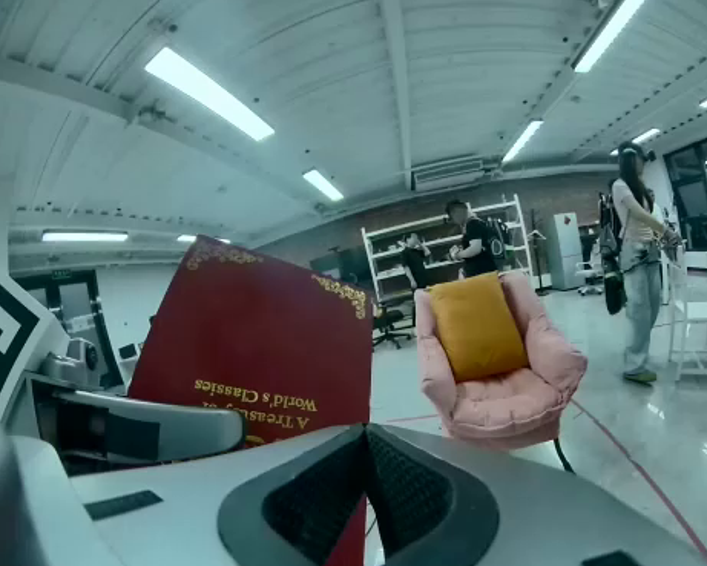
What's the camera's distance to the spot at pixel (339,187)? Use metres.
around 4.2 metres
Give the pixel coordinates of the gilt-lettered cover.
(263,358)
